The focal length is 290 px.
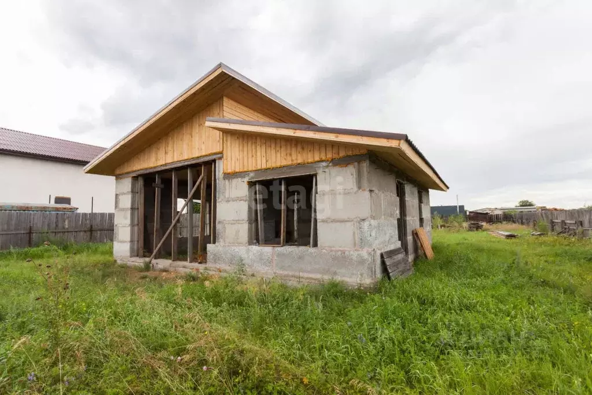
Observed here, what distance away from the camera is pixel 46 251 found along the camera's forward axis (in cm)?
1178

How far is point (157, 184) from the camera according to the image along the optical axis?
30.4 feet

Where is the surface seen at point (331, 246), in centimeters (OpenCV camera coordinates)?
(71, 97, 586)

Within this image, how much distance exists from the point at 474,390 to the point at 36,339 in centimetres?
493

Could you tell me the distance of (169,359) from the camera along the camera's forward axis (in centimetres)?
316

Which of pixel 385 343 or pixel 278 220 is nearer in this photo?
pixel 385 343

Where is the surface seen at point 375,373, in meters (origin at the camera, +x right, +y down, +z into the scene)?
(0.80, 1.77, 2.97)

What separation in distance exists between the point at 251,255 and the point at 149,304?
8.81 ft

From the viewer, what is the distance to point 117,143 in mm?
8898

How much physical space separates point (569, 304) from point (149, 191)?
11923 mm

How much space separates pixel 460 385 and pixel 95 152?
28453 millimetres

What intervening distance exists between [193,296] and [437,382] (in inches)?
157

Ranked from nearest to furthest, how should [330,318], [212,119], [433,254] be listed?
[330,318], [212,119], [433,254]

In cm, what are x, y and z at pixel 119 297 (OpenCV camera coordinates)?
(-305, 173, 509)

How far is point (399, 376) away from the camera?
2.82 m

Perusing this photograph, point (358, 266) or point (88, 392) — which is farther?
point (358, 266)

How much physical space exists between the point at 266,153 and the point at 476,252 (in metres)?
7.83

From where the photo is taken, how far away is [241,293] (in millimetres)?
5145

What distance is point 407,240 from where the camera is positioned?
818 cm

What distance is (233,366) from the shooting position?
9.71 ft

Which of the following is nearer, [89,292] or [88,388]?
[88,388]

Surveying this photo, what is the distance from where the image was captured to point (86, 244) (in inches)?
546

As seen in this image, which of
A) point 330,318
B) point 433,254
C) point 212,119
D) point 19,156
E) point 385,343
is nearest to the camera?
point 385,343
